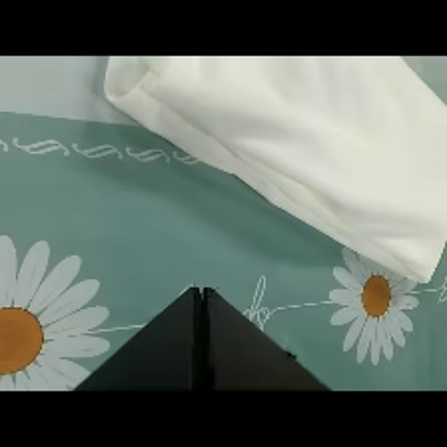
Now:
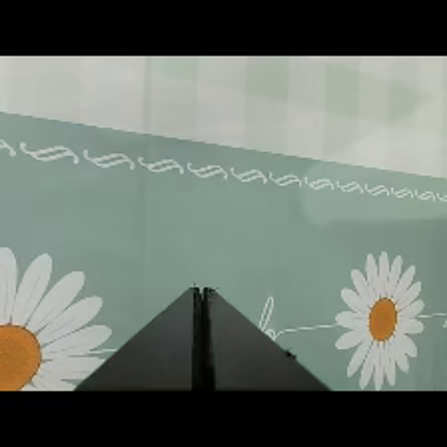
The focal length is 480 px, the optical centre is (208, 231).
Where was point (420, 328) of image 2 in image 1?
[414, 303]
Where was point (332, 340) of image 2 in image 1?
[326, 316]
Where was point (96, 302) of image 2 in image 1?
[93, 284]
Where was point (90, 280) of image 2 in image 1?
[86, 264]
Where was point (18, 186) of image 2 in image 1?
[14, 178]
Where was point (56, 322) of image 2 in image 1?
[56, 304]
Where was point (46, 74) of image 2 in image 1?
[35, 74]
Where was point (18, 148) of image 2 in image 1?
[11, 143]
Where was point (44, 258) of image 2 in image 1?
[42, 244]
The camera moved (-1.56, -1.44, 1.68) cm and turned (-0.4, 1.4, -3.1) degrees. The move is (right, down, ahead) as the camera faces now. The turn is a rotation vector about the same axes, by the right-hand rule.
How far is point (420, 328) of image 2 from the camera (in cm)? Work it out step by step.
Match in image 1: (414, 303)
Lens distortion: small
Corrected for the turn = (414, 303) rotated by (0.4, -1.4, 3.1) degrees = (396, 309)
Disparity in x = 396 - 420 = -24 px
Pixels from centre = 396 - 208 = 188 px
Depth = (focal length * move right - pixels from centre * move ahead) / disparity = (480 * (-1.56) - 188 * 1.68) / (-24) = (-748.8 - 315.84) / (-24) = -1064.64 / (-24) = 44.4 cm
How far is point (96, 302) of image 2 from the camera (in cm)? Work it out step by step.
Match in image 1: (93, 284)
Lens distortion: small
Corrected for the turn = (93, 284) rotated by (0.4, -1.4, 3.1) degrees = (78, 274)
Disparity in y = 274 - 302 = -28 px
Pixels from centre = 274 - 231 = 43 px
Depth = (focal length * move down - pixels from centre * move ahead) / disparity = (480 * (-1.44) - 43 * 1.68) / (-28) = (-691.2 - 72.24) / (-28) = -763.44 / (-28) = 27.3 cm
